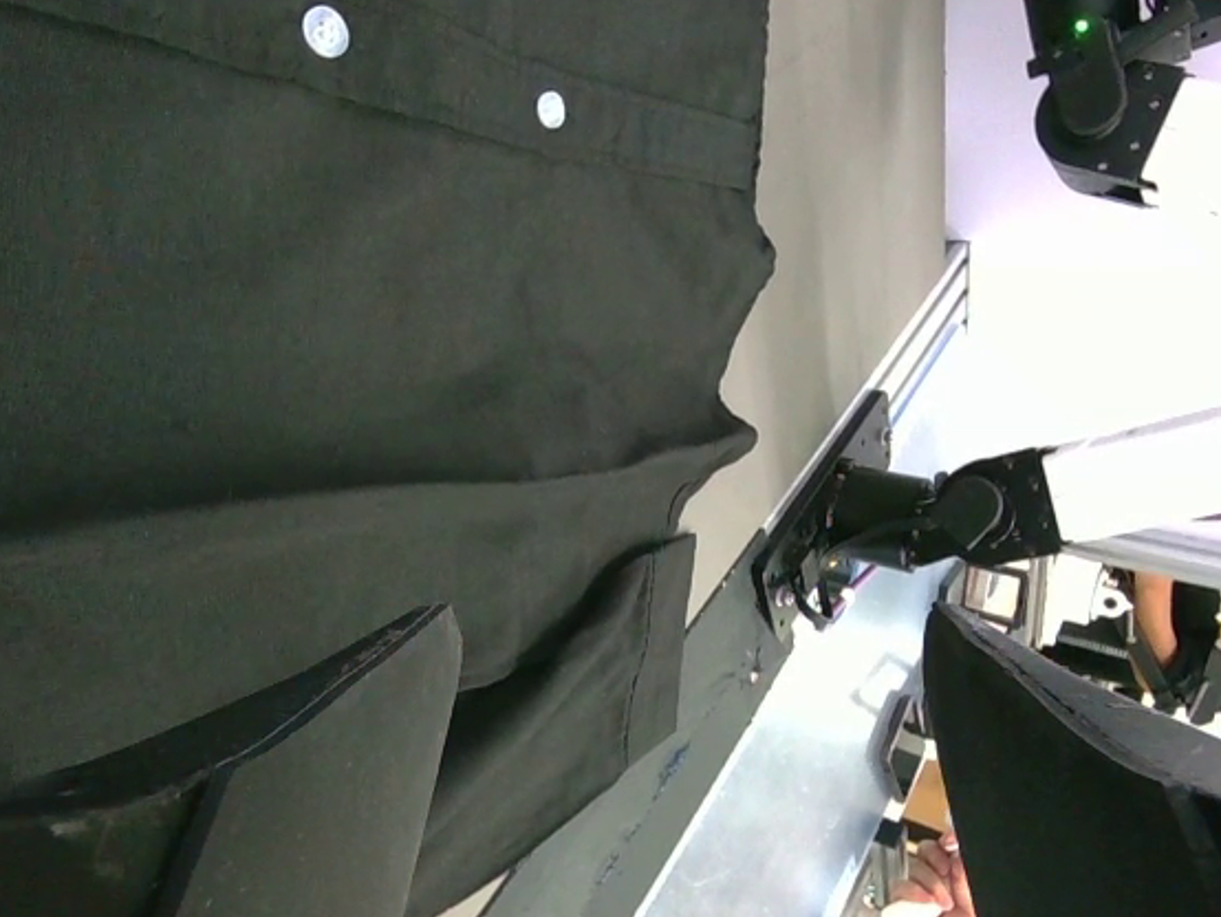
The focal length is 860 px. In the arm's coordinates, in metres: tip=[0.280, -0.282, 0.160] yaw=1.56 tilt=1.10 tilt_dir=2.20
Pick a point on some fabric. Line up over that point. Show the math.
Fabric: at (342, 342)
Spot straight below the gripper: (276, 516)
Gap right in the picture ≈ 0.040 m
Gap up in the picture ≈ 0.037 m
Picture right, in the arm's axes = (cos(yaw), sin(yaw)) = (cos(1.56), sin(1.56)) = (0.011, 1.000)
Picture up, in the arm's axes = (-sin(yaw), cos(yaw)) = (-1.000, 0.011)
Move = gap right × picture right + gap up × picture up = 0.040 × (0.011, 1.000) + 0.037 × (-1.000, 0.011) = (-0.037, 0.040) m
Goal = tip + move = (0.280, -0.282) + (-0.037, 0.040) = (0.243, -0.242) m
Length of the move = √((-0.037)² + 0.040²) = 0.054 m
Lined up to begin with (within 0.02 m)? 0.054 ≥ 0.02, so no
